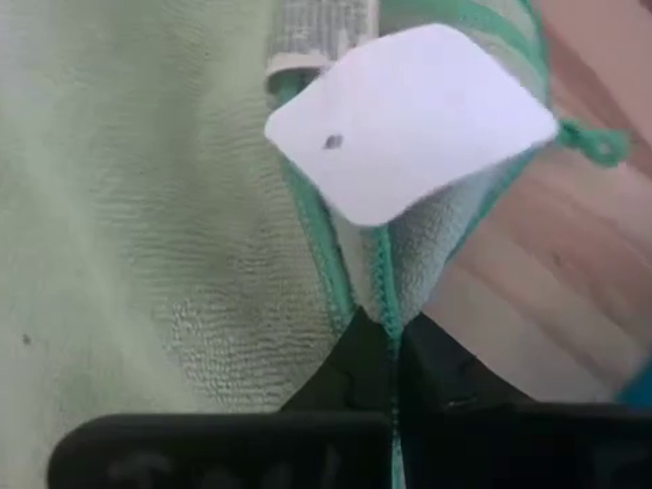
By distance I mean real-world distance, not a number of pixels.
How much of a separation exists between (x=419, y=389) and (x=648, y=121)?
0.139 meters

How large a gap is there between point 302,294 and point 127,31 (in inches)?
3.95

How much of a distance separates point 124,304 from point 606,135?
0.174 metres

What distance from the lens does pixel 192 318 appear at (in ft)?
0.492

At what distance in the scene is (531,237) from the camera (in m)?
0.151

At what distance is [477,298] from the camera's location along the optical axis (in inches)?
6.03

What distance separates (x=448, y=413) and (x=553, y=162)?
0.120 meters

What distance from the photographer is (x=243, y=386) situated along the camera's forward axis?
0.150m

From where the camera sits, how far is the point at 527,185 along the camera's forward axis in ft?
0.489

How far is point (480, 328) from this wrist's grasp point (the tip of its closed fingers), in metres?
0.062

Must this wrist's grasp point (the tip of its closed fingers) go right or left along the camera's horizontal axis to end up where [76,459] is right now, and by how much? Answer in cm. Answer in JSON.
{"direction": "left", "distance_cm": 3.4}

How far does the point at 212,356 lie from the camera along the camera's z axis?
150mm

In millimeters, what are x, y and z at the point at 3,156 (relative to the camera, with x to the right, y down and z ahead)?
(-104, -28, 144)

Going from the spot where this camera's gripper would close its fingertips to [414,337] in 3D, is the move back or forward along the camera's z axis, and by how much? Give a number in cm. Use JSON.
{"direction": "back", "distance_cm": 2.5}

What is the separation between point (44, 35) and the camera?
13.9cm

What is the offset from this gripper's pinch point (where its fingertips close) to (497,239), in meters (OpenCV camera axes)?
(0.046, -0.021, 0.042)

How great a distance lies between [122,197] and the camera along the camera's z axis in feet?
0.481

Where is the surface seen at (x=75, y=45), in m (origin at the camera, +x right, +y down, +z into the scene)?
(-0.079, -0.063, 0.140)

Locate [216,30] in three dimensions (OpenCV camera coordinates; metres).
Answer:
(-0.034, -0.068, 0.140)

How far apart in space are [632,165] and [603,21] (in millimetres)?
49

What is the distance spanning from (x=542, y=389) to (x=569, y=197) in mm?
69

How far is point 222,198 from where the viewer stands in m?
0.145
